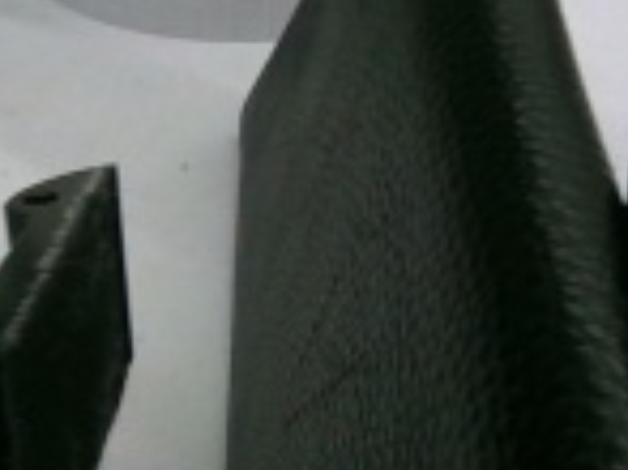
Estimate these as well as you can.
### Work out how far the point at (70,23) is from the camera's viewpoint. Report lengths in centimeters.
26.3 centimeters from the camera.

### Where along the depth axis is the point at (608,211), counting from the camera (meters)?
0.101 meters from the camera.

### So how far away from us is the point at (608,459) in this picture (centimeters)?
The camera is 7.8 centimeters from the point at (608,459).

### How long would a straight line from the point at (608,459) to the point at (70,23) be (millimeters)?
The distance is about 221 millimeters.

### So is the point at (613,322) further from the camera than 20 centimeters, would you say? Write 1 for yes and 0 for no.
0

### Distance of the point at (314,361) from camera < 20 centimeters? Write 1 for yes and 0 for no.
1

